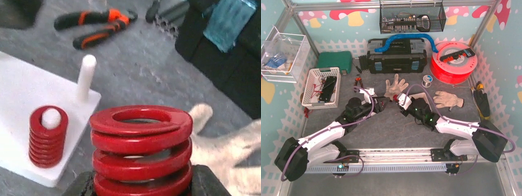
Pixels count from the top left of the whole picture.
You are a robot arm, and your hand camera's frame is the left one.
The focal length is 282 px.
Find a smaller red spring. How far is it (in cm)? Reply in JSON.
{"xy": [47, 134], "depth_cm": 21.5}
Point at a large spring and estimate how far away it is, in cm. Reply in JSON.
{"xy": [140, 160], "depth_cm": 7.7}
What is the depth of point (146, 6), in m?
0.541
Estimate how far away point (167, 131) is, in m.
0.079
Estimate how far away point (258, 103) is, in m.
0.379
